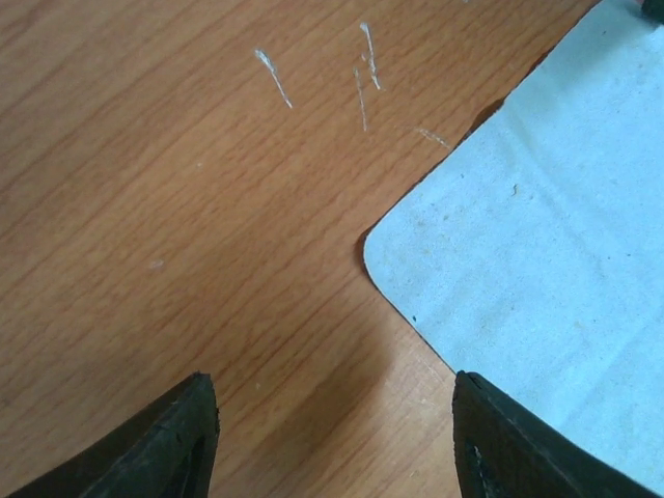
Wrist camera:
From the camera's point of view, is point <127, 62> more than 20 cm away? nope
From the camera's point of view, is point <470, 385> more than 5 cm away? yep
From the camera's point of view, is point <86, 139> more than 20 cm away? nope
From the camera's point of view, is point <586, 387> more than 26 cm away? nope
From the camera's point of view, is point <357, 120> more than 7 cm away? yep
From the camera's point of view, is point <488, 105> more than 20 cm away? nope
